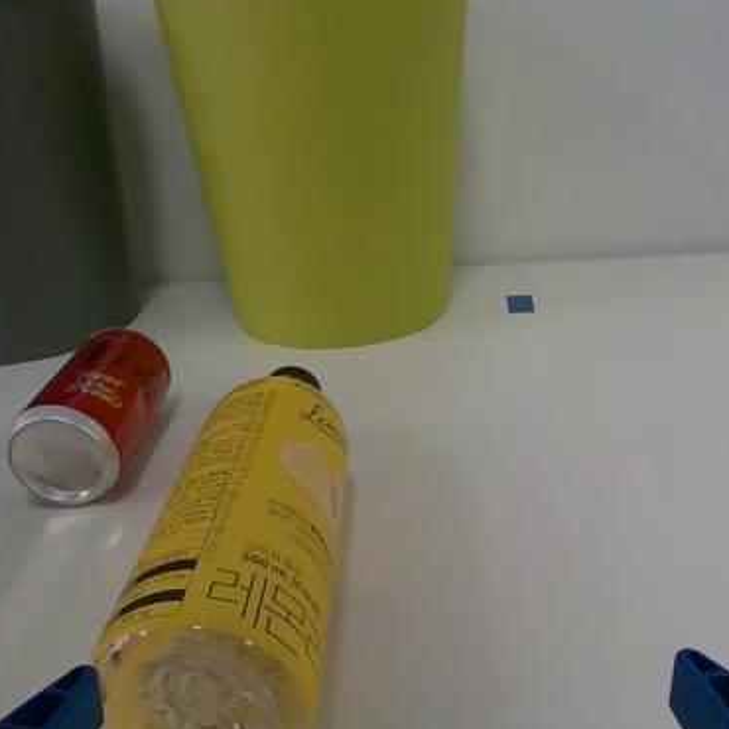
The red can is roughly 54 millimetres across.
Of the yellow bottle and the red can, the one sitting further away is the red can.
